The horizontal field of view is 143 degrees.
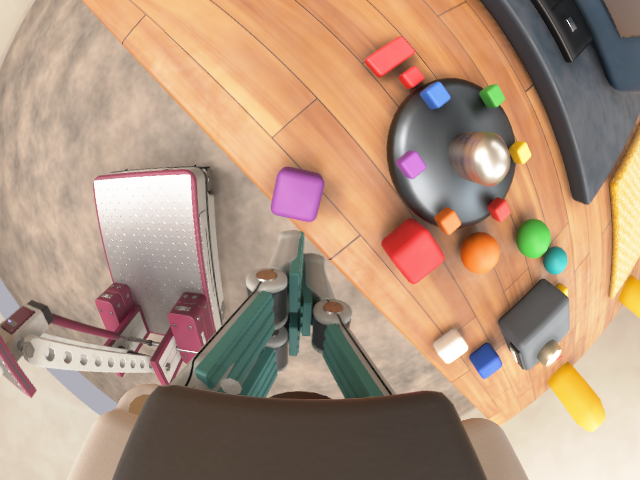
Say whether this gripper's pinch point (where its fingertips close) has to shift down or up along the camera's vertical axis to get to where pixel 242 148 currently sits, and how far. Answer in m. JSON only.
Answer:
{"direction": "up", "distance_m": 0.129}

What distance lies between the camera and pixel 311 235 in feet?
1.061

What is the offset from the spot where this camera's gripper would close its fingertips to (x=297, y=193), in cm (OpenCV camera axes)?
(-1.3, -6.8, 12.2)

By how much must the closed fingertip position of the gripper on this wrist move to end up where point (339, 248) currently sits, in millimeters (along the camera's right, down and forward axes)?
(35, -10, 201)

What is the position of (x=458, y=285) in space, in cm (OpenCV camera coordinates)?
(22.3, 7.3, 36.7)

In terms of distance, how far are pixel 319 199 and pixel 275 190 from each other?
1.80 inches

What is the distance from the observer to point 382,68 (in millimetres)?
235

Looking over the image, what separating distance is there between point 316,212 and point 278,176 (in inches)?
2.13

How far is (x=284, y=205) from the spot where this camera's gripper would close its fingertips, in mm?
141

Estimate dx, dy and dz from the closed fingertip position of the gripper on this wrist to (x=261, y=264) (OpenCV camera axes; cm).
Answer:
(-26.9, 9.5, 106.5)

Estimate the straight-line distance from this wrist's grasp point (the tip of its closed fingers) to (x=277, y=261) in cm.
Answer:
3.3

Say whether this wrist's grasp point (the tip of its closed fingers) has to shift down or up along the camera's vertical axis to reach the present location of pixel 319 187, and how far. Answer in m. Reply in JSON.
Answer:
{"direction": "up", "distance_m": 0.074}

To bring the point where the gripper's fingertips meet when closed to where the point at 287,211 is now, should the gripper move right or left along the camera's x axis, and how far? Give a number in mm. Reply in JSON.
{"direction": "left", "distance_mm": 23}

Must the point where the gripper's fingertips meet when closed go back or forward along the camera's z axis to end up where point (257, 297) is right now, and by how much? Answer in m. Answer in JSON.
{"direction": "back", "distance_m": 0.054}

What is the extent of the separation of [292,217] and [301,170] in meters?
0.053

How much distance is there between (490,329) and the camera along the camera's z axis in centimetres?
41.6

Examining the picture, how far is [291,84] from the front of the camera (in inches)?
10.03

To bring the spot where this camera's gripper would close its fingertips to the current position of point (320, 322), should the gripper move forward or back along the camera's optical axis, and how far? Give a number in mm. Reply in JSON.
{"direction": "back", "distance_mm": 41}

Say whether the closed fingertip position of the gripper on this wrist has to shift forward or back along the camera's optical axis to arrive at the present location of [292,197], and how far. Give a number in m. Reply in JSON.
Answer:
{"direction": "forward", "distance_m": 0.124}

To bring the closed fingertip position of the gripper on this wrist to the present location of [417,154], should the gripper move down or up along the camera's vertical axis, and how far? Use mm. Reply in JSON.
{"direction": "up", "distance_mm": 110}
